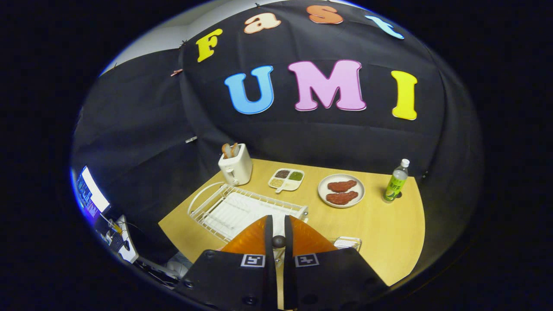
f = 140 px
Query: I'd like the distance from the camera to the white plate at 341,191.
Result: Estimated at 0.535 meters.
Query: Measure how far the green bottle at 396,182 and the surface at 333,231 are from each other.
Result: About 0.301 meters, straight-line.
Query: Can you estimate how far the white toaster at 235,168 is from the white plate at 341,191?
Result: The distance is about 0.486 meters.
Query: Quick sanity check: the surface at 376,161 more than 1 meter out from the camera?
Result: No
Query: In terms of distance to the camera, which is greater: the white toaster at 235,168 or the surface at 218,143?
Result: The surface at 218,143 is the more distant one.
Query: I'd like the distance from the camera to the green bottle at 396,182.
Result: Looks like 0.375 meters.
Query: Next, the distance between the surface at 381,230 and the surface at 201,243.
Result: That's roughly 0.656 meters.
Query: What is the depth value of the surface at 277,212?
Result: 0.500 meters from the camera.
